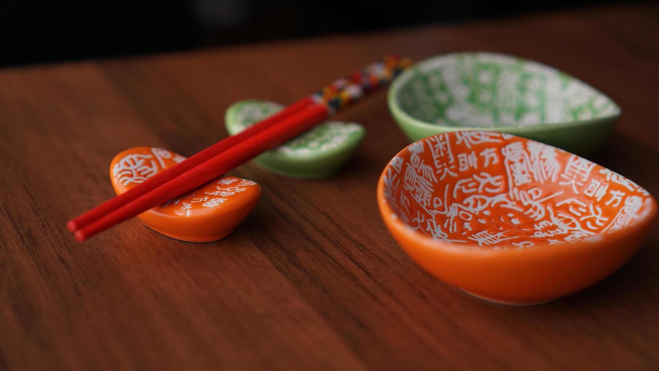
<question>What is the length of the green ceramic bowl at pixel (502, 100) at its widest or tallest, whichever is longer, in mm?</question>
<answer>116</answer>
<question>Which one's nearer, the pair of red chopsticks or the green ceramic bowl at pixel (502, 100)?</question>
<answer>pair of red chopsticks</answer>
